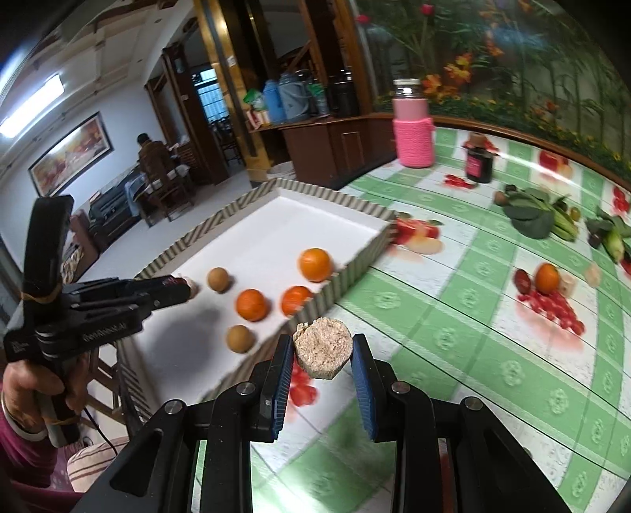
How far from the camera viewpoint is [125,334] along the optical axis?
11.9cm

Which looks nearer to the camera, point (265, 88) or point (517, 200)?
point (517, 200)

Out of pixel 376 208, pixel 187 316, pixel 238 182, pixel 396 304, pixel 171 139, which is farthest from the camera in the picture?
pixel 171 139

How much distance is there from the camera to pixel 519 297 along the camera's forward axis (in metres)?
0.180

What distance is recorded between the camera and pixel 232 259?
30.4 centimetres

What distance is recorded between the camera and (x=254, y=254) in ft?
0.993

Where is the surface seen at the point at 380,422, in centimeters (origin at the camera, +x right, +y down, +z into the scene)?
(2.0, 4.6, 6.7)

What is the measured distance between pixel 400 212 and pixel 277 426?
1.046 feet

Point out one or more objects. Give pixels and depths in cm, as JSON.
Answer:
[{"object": "speckled beige puck", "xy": [322, 352], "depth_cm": 11.1}, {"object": "pink knitted jar sleeve", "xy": [414, 142], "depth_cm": 38.5}]

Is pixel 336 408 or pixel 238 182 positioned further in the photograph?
pixel 238 182

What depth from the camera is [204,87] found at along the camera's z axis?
3119mm

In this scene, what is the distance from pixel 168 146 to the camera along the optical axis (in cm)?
340.8

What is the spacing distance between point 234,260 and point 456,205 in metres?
0.327

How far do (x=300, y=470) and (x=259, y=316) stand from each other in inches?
5.55

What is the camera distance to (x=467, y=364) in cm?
15.7

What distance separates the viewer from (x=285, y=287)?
0.255m

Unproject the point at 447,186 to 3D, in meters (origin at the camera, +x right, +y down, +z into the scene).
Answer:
(0.222, -0.161, 0.352)

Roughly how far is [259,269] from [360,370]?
0.703 ft
